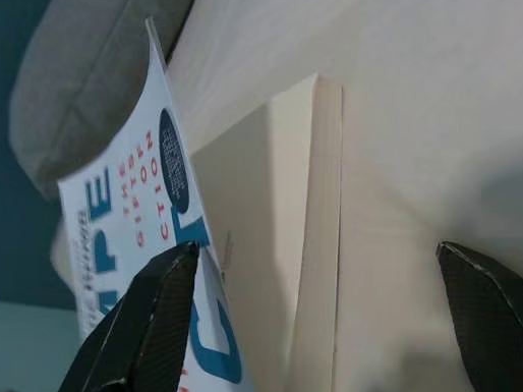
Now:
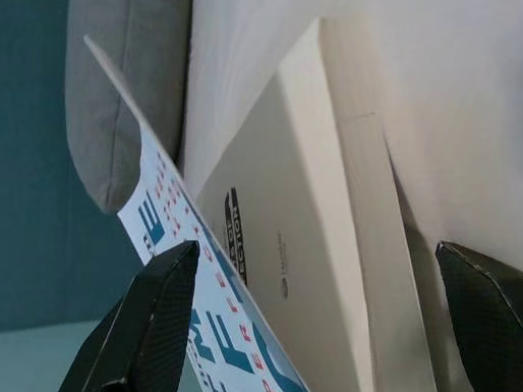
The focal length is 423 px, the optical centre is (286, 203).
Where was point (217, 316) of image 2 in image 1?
hidden
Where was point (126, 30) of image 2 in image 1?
[117, 20]
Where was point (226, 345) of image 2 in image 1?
hidden
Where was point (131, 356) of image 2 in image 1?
on the gripper
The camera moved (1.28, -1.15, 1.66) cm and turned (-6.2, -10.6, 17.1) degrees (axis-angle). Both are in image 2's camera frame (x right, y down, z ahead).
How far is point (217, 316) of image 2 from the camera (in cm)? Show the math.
Same point in image 1: hidden, so can't triangulate
Depth ≈ 16.7 cm
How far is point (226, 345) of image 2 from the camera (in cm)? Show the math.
Same point in image 1: hidden, so can't triangulate
Depth ≈ 17.2 cm
